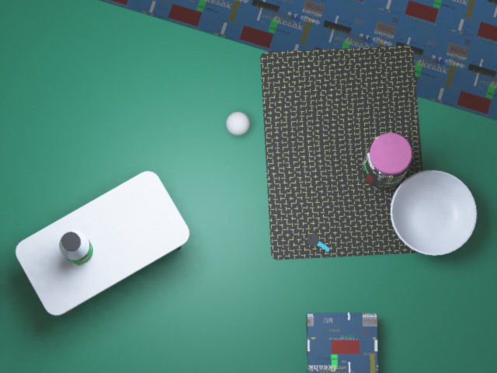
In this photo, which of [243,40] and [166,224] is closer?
[166,224]

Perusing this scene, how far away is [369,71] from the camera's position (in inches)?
88.17

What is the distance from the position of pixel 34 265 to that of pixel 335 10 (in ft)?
4.015

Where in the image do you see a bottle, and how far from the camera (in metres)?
[76, 248], 1.956 metres

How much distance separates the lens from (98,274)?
2.067 metres

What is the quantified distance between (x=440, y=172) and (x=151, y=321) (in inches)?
22.29

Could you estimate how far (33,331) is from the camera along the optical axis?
2.143 m

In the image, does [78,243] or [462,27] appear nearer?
[78,243]

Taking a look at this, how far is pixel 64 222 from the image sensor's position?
2084 millimetres

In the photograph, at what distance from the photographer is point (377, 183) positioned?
2.149 m

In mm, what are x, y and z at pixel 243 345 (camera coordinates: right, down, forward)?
(-9, 275, 2141)

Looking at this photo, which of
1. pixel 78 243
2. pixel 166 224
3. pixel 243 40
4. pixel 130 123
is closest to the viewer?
pixel 78 243

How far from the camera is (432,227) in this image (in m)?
2.179

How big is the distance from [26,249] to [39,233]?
0.035 m

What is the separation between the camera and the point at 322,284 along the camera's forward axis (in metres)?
2.163

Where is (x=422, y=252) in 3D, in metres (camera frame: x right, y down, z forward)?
(0.299, 0.114, 2.130)

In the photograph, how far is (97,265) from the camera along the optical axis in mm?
2070

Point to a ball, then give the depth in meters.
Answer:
(238, 123), 2.176 meters

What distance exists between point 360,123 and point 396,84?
0.325 feet
